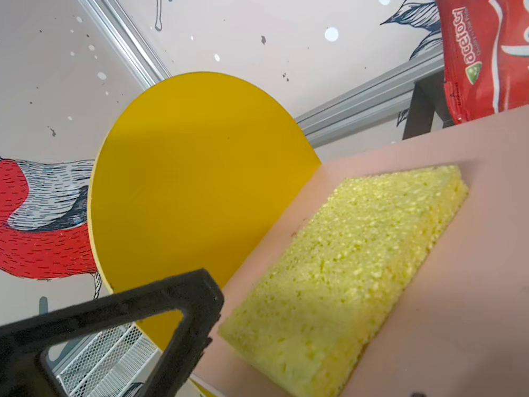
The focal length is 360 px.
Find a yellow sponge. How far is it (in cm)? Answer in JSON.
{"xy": [304, 323], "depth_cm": 15.0}
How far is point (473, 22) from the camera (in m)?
0.256
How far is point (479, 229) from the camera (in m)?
0.150
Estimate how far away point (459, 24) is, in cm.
26.8
